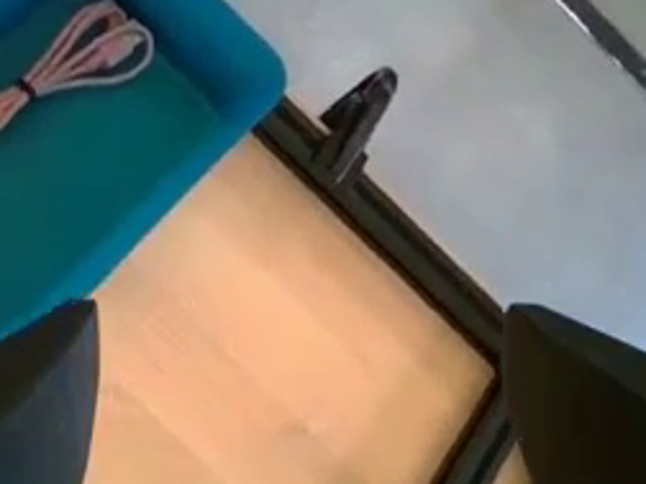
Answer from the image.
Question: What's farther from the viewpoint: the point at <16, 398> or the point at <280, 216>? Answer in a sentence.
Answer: I think the point at <280, 216>.

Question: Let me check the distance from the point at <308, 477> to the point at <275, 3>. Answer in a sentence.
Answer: My estimate is 1180 mm.

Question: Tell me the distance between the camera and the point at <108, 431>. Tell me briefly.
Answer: About 380 mm from the camera.

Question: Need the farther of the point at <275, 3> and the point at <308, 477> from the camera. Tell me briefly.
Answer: Probably the point at <275, 3>.

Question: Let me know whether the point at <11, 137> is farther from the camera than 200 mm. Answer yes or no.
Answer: Yes.

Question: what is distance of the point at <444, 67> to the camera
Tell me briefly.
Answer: Close to 1615 mm.

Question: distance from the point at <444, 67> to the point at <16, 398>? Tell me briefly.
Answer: Roughly 1600 mm in a straight line.

